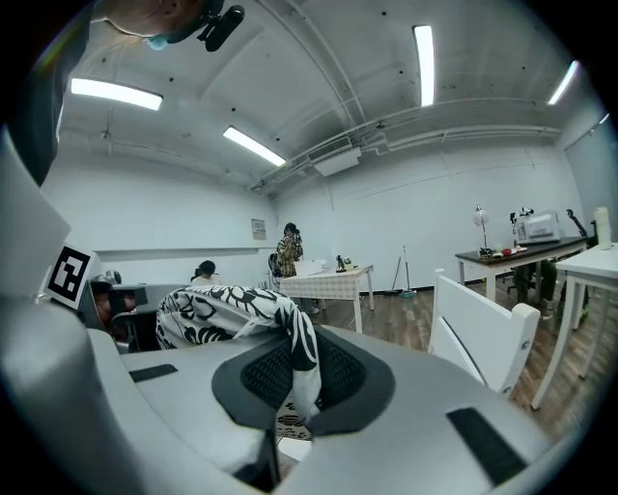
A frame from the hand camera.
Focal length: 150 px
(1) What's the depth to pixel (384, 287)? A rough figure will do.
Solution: About 2.8 m.
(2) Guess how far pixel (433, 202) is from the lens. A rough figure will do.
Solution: About 2.2 m.
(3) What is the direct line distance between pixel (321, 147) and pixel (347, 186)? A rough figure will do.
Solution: About 1.1 m.
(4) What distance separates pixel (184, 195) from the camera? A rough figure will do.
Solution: About 2.1 m.
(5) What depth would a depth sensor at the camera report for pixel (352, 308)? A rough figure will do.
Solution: About 2.3 m.
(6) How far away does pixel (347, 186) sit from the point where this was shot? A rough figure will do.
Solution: About 3.1 m.
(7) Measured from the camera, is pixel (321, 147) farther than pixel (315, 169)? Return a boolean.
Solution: False
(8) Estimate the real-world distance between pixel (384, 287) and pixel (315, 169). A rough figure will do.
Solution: About 3.3 m.
